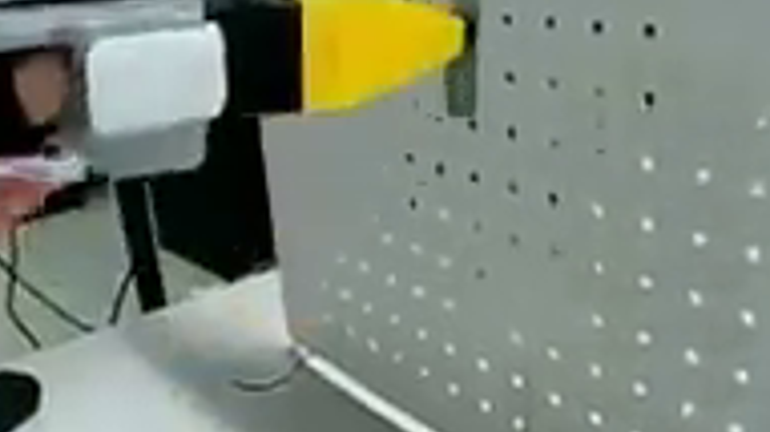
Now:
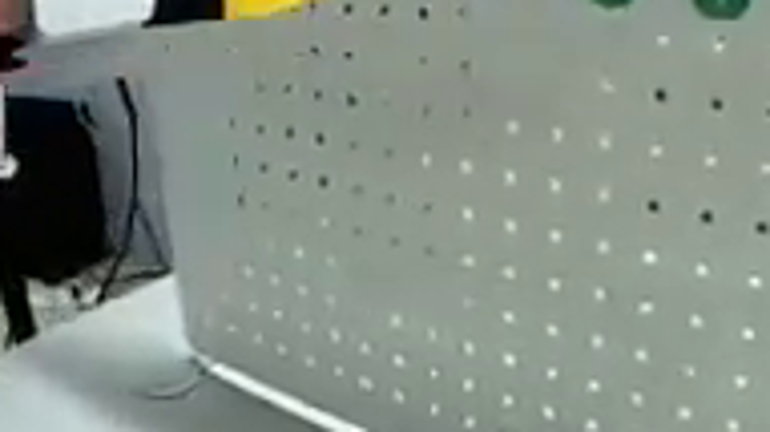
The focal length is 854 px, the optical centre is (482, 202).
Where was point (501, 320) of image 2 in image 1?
[589, 324]
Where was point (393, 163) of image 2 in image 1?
[476, 136]
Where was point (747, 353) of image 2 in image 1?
out of view
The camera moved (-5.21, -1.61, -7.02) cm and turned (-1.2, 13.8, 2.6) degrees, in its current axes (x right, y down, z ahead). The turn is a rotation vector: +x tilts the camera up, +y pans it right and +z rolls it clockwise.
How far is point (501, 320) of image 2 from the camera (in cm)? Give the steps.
In image 1: (589, 324)
Lens distortion: small
With the camera's turn undone = (589, 324) rotated by (1.2, -13.8, -2.6) degrees = (387, 305)
Parallax in x = 387 − 501 = -114 px
Pixels from centre = 387 − 482 = -95 px
Depth = (focal length × move right − pixels from centre × move ahead) / parallax = (854 × (-5.21) − (-95) × (-7.02)) / (-114) = (-4449.34 − 666.9) / (-114) = -5116.24 / (-114) = 44.9 cm
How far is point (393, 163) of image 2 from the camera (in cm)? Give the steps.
In image 1: (476, 136)
Lens distortion: small
With the camera's turn undone = (476, 136) rotated by (1.2, -13.8, -2.6) degrees = (262, 121)
Parallax in x = 262 − 393 = -131 px
Pixels from centre = 262 − 482 = -220 px
Depth = (focal length × move right − pixels from centre × move ahead) / parallax = (854 × (-5.21) − (-220) × (-7.02)) / (-131) = (-4449.34 − 1544.4) / (-131) = -5993.74 / (-131) = 45.8 cm
